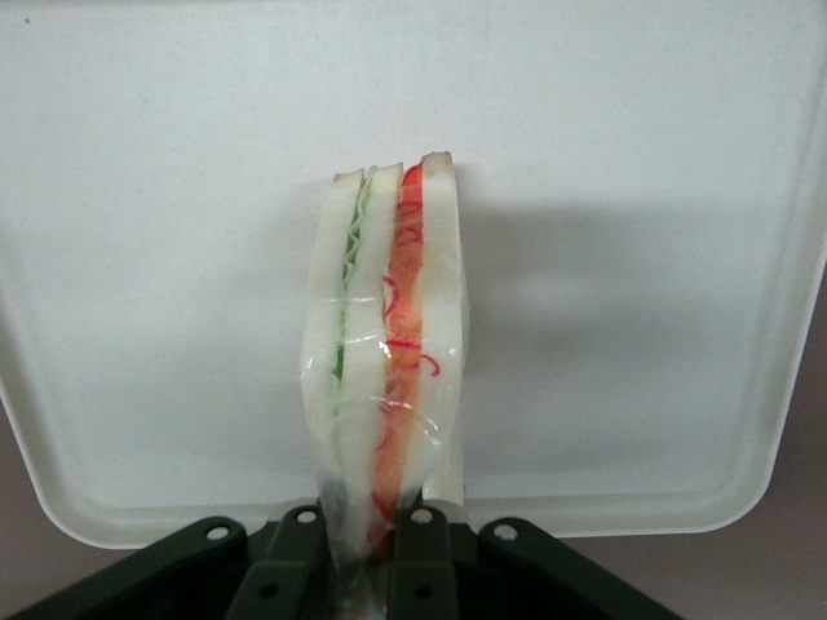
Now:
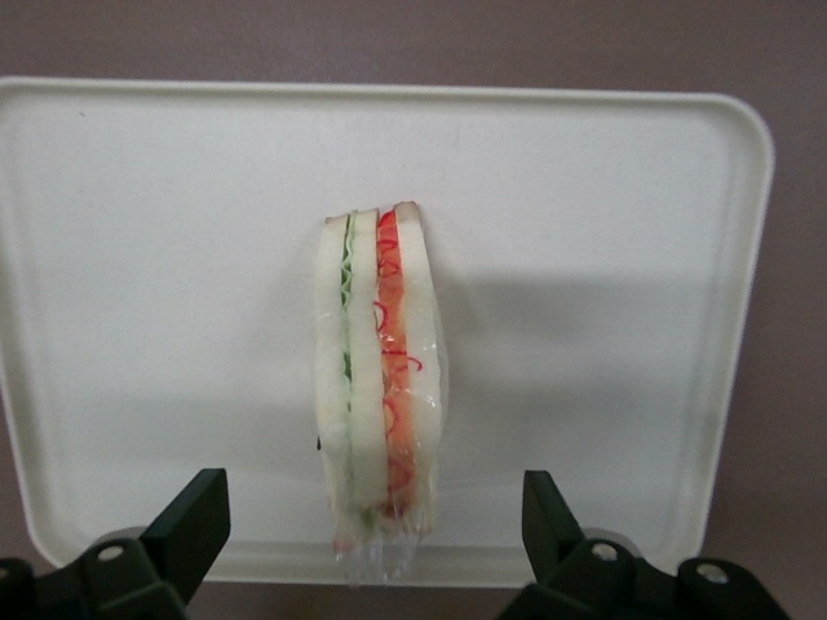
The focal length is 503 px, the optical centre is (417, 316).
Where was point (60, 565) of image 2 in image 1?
[78, 538]
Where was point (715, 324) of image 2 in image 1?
[795, 237]
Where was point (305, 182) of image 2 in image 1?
[306, 93]
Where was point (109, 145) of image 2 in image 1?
[66, 60]
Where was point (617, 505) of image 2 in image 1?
[675, 447]
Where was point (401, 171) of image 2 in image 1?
[420, 71]
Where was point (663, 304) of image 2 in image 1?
[734, 216]
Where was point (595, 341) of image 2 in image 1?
[653, 265]
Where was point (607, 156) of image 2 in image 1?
[672, 36]
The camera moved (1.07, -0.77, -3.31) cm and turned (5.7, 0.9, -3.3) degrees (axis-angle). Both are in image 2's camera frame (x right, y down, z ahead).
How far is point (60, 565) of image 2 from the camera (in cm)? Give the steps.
In image 1: (78, 538)
Lens distortion: small
With the camera's turn undone = (78, 538) rotated by (-5.7, -0.9, 3.3) degrees = (35, 582)
Parallax in x = 35 − 60 = -25 px
Pixels from centre = 35 − 417 = -382 px
Depth = (focal length × move right − pixels from centre × move ahead) ÷ parallax = (503 × 1.07 − (-382) × (-3.31)) ÷ (-25) = (538.21 − 1264.42) ÷ (-25) = -726.21 ÷ (-25) = 29.0 cm
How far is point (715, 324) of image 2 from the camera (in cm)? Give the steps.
In image 1: (795, 237)
Lens distortion: small
With the camera's turn undone = (795, 237) rotated by (-5.7, -0.9, 3.3) degrees = (782, 309)
Parallax in x = 782 − 715 = 67 px
Pixels from centre = 782 − 417 = 365 px
Depth = (focal length × move right − pixels from centre × move ahead) ÷ parallax = (503 × 1.07 − 365 × (-3.31)) ÷ 67 = (538.21 − (-1208.15)) ÷ 67 = 1746.36 ÷ 67 = 26.1 cm
